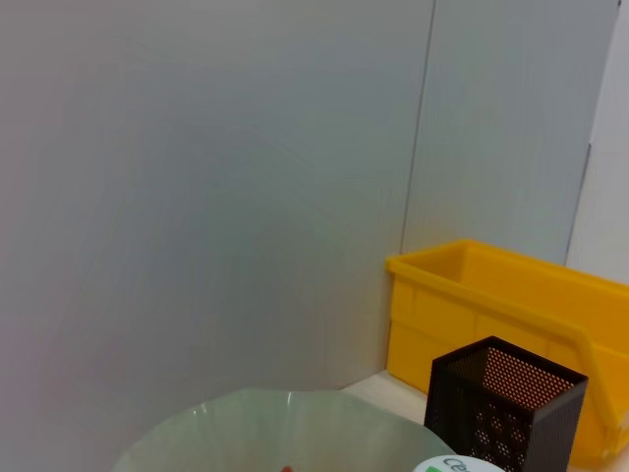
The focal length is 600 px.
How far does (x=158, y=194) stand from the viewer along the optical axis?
364 millimetres

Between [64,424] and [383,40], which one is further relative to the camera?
[383,40]

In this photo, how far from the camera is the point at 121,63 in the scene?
326 millimetres

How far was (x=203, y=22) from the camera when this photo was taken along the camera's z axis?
0.355 metres

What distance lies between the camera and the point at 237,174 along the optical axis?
40.2 cm

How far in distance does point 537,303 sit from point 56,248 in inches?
17.66

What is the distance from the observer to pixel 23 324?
1.072ft

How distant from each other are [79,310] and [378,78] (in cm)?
28.5

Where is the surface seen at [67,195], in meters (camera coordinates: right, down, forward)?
(-0.129, -0.023, 0.324)

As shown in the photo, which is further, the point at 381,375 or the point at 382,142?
the point at 381,375

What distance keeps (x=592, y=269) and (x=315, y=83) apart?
596 millimetres

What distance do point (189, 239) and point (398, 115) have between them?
0.729ft

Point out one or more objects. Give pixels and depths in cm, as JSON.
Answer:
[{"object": "trash can", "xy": [491, 306], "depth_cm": 48.3}, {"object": "pen holder", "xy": [506, 414], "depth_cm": 35.0}]

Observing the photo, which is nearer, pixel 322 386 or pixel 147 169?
pixel 147 169

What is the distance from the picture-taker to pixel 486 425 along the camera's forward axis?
36.2cm

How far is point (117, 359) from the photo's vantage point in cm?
37.6

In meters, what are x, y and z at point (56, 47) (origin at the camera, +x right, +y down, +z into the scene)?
(-0.125, -0.095, 0.301)

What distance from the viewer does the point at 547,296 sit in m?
0.581
